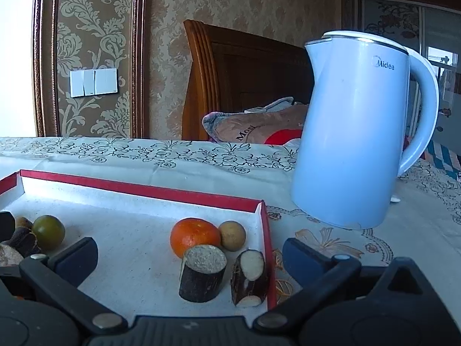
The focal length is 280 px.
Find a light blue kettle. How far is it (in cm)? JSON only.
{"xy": [350, 156], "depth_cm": 28.2}
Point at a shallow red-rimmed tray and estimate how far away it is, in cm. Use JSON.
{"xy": [130, 221], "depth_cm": 29.5}
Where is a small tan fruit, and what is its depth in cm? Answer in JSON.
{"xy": [232, 232], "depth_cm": 24.6}
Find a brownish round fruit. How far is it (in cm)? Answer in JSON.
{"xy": [50, 231], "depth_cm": 23.4}
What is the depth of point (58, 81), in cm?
80.3
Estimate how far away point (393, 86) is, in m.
0.241
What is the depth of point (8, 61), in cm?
69.8
